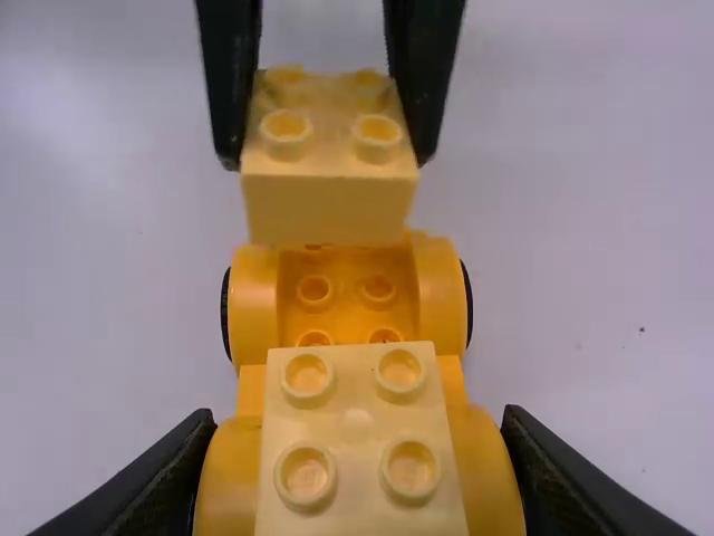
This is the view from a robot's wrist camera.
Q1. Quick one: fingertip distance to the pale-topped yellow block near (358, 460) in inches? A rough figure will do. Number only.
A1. 1

